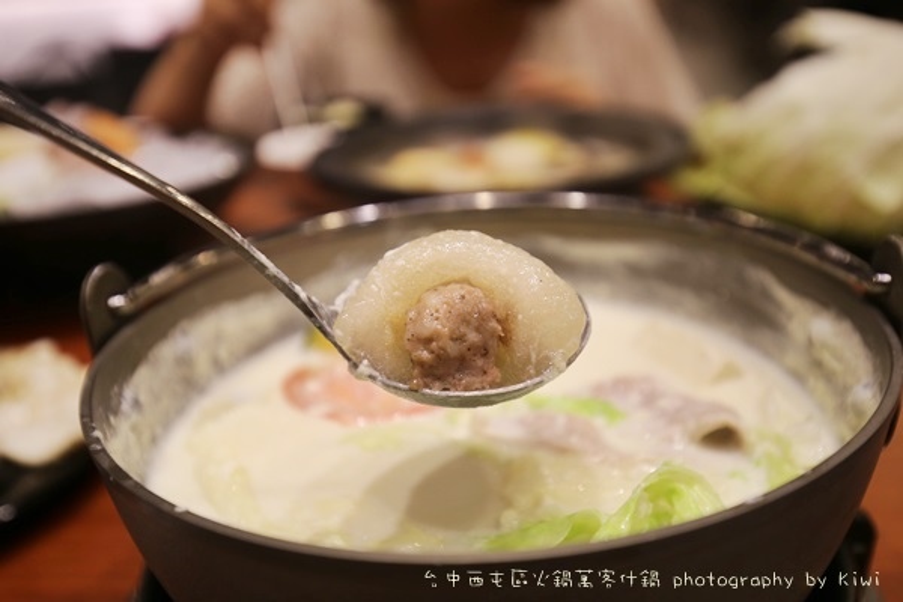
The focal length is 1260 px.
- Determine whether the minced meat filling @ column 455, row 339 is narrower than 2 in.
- Yes
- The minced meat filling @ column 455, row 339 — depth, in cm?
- That's 26.3 cm.
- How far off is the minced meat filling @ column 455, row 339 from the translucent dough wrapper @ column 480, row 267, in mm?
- It comes to 19 mm.
